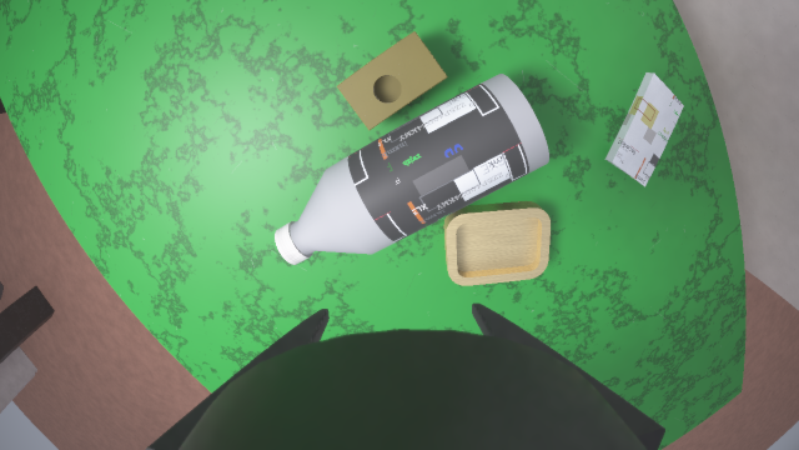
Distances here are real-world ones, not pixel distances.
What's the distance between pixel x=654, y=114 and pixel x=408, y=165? 22 cm
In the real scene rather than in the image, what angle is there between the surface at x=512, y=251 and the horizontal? 0°
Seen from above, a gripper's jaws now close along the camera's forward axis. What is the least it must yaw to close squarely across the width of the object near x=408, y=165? 30°
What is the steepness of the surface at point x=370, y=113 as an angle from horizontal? 0°
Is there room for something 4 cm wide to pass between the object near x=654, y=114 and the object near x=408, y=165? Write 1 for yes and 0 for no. 1
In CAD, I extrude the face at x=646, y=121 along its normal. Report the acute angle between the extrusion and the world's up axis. 13°
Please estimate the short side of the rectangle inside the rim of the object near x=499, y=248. 5 cm
